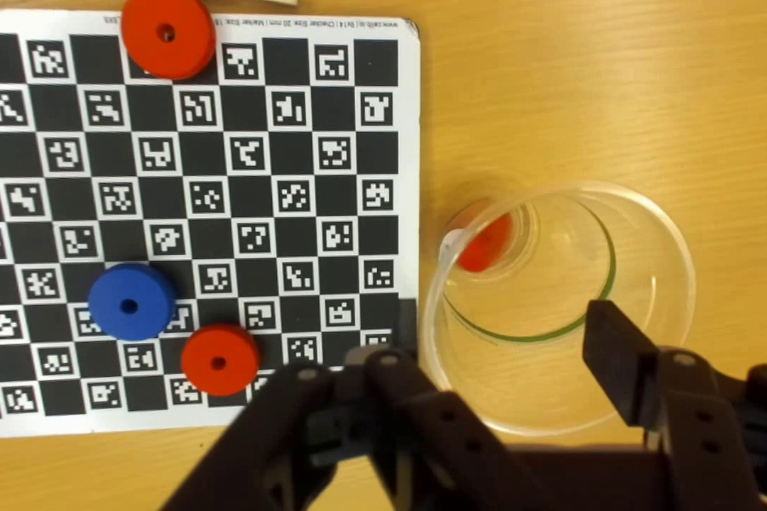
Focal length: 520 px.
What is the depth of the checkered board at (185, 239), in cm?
26.1
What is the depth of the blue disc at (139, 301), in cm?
23.0
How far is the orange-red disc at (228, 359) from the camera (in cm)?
25.0
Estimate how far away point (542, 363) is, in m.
0.31
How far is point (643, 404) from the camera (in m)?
0.13
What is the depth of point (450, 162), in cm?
26.3
